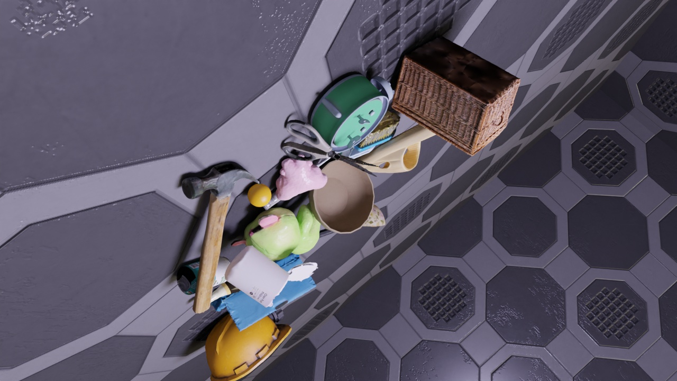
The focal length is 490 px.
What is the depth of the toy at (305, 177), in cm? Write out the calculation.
Edge pixels: (276, 179), (327, 179)
True size parallel to the image plane ~ 9.1 cm
Apparent size = 327 - 276 = 51 px
Depth = focal length * true size / apparent size = 490 * 9.1 / 51 = 87.4 cm
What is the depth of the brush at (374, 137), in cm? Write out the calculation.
Edge pixels: (349, 157), (398, 113)
True size parallel to the image plane ~ 12.8 cm
Apparent size = sqrt((398 - 349)**2 + (157 - 113)**2) = 66 px
Depth = focal length * true size / apparent size = 490 * 12.8 / 66 = 95.0 cm
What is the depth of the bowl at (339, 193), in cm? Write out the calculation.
Edge pixels: (340, 160), (340, 233)
True size parallel to the image plane ~ 15.1 cm
Apparent size = 233 - 160 = 73 px
Depth = focal length * true size / apparent size = 490 * 15.1 / 73 = 101.4 cm
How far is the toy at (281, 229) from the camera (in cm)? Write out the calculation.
Edge pixels: (233, 245), (319, 222)
True size parallel to the image plane ~ 18.0 cm
Apparent size = sqrt((319 - 233)**2 + (245 - 222)**2) = 89 px
Depth = focal length * true size / apparent size = 490 * 18.0 / 89 = 99.1 cm
